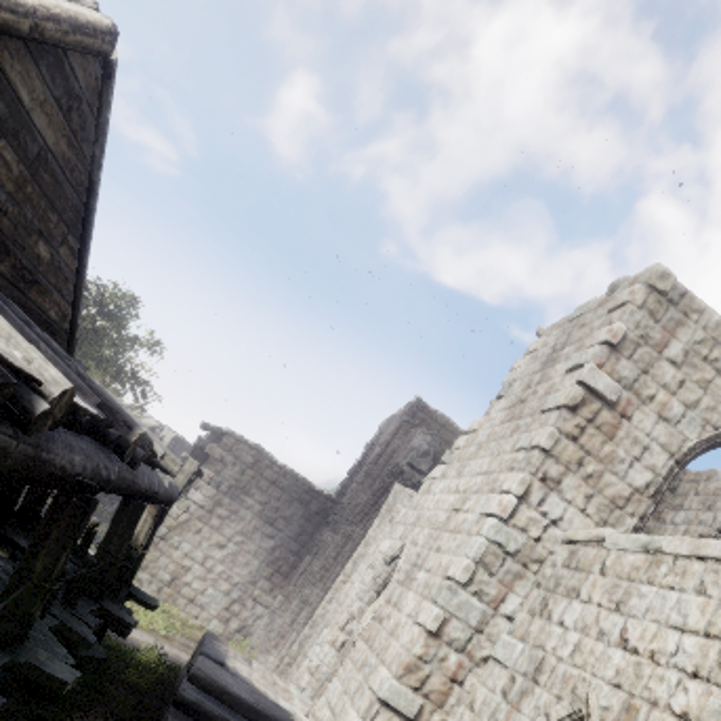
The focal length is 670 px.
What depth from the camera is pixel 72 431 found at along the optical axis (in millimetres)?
6241

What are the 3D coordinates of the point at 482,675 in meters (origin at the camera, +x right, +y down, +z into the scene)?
(1.85, 4.77, 9.46)

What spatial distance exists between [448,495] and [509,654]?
449cm

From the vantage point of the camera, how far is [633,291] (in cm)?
1141

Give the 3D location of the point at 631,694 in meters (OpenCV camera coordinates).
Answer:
(2.83, 3.49, 6.48)

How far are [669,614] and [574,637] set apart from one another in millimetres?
1573

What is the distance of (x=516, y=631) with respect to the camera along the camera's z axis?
31.2 ft

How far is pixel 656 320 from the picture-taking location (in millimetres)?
11264

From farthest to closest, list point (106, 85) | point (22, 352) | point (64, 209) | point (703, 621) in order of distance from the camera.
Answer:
point (64, 209) > point (106, 85) > point (703, 621) > point (22, 352)

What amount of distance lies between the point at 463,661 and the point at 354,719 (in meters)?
1.89

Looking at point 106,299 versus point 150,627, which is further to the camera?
point 106,299

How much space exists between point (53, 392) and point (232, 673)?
8.82m

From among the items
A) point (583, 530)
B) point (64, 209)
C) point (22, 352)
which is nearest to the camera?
point (22, 352)

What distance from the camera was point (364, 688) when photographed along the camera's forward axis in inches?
397

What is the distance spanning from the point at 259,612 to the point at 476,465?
13159 mm

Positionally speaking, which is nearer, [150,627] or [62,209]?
[62,209]

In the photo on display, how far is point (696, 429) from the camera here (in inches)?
433

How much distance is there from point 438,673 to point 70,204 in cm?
821

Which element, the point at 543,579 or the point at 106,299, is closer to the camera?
the point at 543,579

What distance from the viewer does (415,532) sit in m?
13.7

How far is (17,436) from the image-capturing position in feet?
15.9

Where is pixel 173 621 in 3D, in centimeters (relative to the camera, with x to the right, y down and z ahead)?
(-604, 849, 2066)

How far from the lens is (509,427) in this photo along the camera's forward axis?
41.5ft
